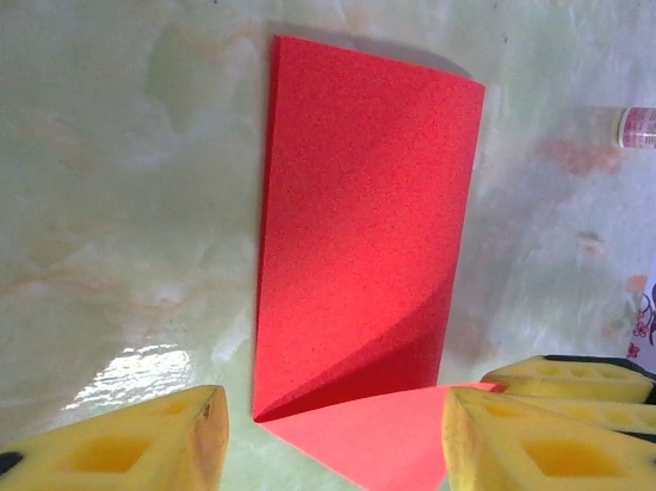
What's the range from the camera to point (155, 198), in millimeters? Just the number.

99

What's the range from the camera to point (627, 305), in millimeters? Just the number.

530

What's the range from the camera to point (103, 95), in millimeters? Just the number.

87

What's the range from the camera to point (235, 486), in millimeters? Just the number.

137

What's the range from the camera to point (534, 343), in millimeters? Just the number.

310

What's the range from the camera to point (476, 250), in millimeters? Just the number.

215

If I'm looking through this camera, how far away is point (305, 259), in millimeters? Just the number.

134

